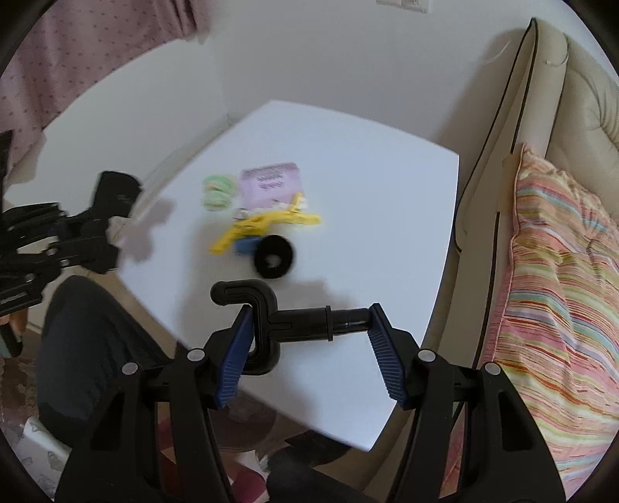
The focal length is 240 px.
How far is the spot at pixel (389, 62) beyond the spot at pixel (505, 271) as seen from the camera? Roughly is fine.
26 cm

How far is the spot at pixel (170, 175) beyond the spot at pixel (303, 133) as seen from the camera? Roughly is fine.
73 cm

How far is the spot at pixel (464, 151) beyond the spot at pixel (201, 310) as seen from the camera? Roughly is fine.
51 cm

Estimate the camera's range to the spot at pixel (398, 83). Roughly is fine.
65 cm

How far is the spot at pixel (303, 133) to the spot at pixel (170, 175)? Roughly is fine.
104 cm

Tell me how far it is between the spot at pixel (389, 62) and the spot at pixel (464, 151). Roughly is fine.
43 cm

